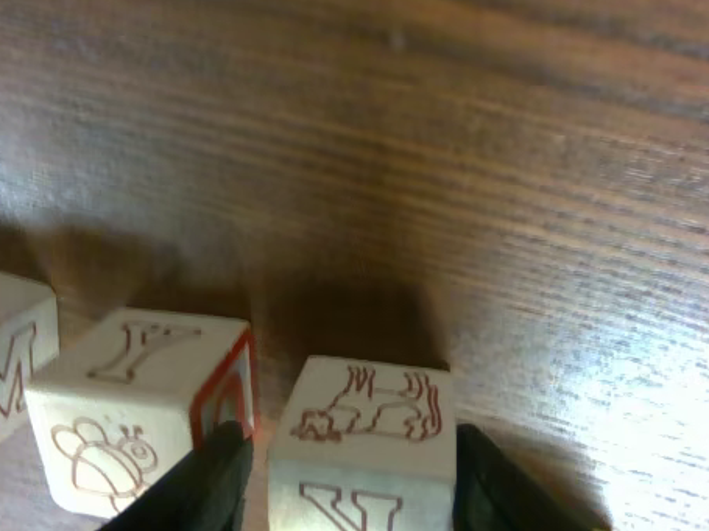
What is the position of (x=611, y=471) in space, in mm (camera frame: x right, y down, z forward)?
(54, 44, 107)

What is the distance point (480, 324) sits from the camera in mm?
100

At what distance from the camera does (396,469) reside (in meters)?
0.078

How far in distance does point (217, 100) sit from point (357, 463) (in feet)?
0.221

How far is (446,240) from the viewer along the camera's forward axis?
0.310 feet

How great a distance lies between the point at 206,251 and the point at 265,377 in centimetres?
3.1

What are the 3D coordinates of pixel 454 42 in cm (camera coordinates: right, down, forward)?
(1.6, -3.6, 8.2)

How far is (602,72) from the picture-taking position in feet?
0.265

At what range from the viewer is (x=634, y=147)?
84 millimetres

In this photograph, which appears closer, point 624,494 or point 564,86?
point 564,86

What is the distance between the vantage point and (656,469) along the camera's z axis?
10.5cm

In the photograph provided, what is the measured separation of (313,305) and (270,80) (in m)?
0.044

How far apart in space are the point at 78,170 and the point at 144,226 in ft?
0.056

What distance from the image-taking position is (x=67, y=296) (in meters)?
0.113

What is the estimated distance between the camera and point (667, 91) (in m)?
0.080

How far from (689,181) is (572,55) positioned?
29 millimetres

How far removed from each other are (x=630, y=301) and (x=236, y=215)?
0.076 metres

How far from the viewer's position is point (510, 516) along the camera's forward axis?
6.3 cm

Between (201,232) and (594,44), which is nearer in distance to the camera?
(594,44)

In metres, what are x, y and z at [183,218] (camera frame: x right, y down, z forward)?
(-0.035, -0.009, 0.102)
